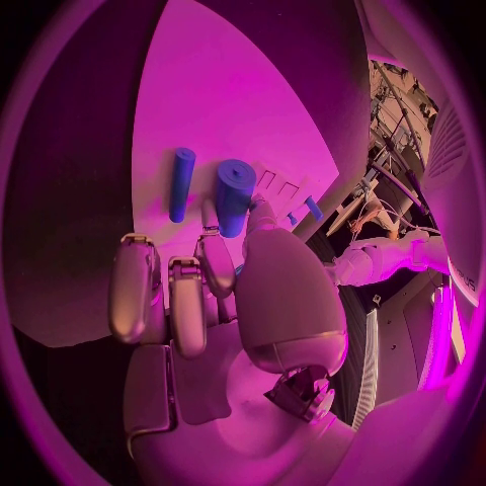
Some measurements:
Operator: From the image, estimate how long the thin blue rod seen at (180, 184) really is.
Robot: My estimate is 50 mm.
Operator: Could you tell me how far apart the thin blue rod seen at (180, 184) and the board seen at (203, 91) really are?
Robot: Roughly 51 mm in a straight line.
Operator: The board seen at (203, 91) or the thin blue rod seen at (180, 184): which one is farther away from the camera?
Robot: That would be the thin blue rod.
